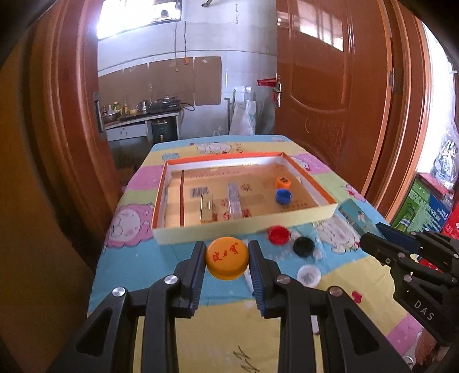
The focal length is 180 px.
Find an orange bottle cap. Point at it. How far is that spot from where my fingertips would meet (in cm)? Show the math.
Where the fingertips would meet: pixel (227, 246), depth ≈ 13.1 cm
Orange bottle cap: pixel (227, 257), depth ≈ 11.0 cm
Forward = object depth - fingertip depth = 11.0 - 13.1 = -2.1 cm
Right of the fingertips ≈ 0.0 cm
Down from the fingertips ≈ 0.2 cm
Total distance = √(forward² + right² + down²) = √((-2.1)² + 0.0² + 0.2²) = 2.1 cm
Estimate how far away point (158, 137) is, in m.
1.699
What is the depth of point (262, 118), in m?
1.721
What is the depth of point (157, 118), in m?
1.576
